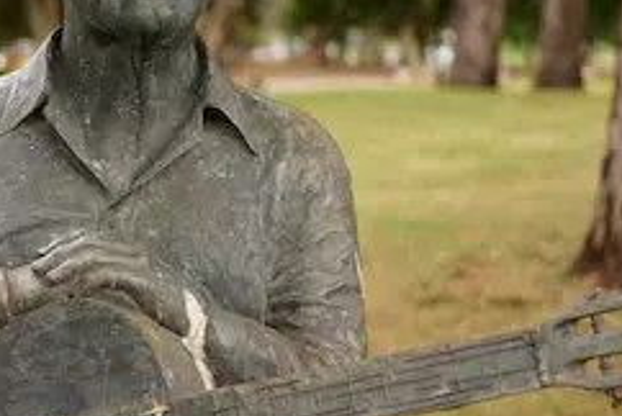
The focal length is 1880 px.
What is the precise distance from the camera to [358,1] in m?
39.5

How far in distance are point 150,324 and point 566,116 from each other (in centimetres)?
2002

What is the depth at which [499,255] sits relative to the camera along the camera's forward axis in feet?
42.2

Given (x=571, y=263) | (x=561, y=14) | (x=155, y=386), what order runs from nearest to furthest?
(x=155, y=386) < (x=571, y=263) < (x=561, y=14)

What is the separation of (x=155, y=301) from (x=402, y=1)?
37302 mm

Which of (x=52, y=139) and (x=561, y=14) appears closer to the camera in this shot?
(x=52, y=139)

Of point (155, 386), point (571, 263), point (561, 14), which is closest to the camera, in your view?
point (155, 386)

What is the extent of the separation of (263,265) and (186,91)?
36 cm

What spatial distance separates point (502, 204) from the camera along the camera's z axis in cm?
1572

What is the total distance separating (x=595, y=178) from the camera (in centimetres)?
1727

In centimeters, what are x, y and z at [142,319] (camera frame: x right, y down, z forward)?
(-28, 19, 312)

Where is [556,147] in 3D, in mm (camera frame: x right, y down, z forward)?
(2544, -628, 19878)

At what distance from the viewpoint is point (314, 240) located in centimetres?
353

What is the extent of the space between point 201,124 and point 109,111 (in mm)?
175

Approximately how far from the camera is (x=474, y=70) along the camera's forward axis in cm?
2976

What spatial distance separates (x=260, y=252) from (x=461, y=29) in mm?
26249

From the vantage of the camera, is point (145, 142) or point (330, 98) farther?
point (330, 98)

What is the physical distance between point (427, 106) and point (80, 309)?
2213cm

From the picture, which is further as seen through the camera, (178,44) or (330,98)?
(330,98)

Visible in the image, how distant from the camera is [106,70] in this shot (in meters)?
3.46

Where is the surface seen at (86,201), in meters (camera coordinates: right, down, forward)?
(-0.41, -0.01, 3.43)

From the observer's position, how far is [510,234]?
13.8 metres

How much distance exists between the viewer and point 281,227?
3.53 m
